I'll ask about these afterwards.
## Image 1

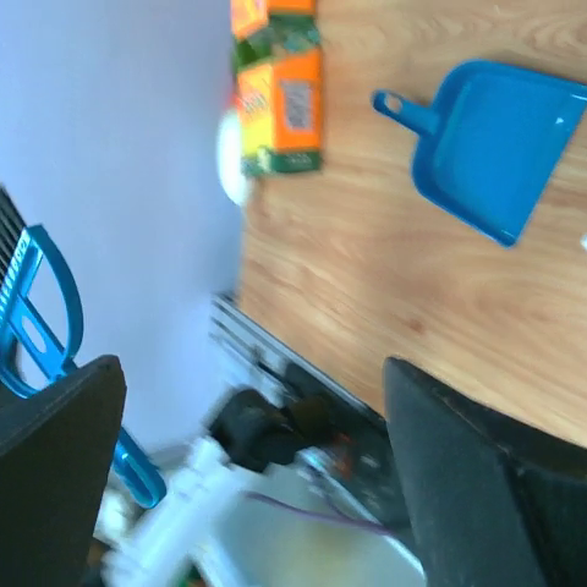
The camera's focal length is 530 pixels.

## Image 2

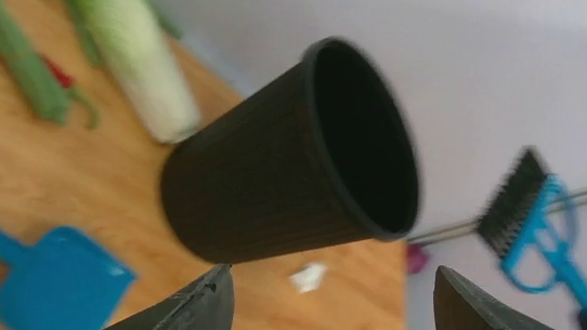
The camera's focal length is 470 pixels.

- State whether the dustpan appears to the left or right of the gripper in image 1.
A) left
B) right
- B
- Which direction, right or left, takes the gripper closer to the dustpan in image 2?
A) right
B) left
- B
